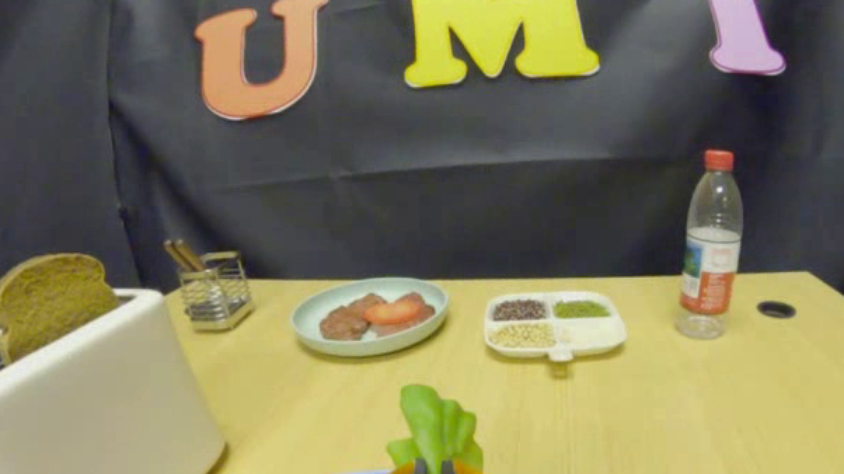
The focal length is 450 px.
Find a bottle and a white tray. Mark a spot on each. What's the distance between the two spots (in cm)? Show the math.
Bottle: pixel (712, 222), depth ≈ 42.6 cm
White tray: pixel (582, 334), depth ≈ 48.9 cm
Offset in the image plane ≈ 19.5 cm
Depth offset = 48.9 − 42.6 = 6.3 cm
Total distance = √(offset in the image plane² + depth offset²) = √(19.5² + 6.3²) = 20.5 cm
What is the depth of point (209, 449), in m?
0.291
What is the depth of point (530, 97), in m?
0.750
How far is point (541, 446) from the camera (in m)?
0.324
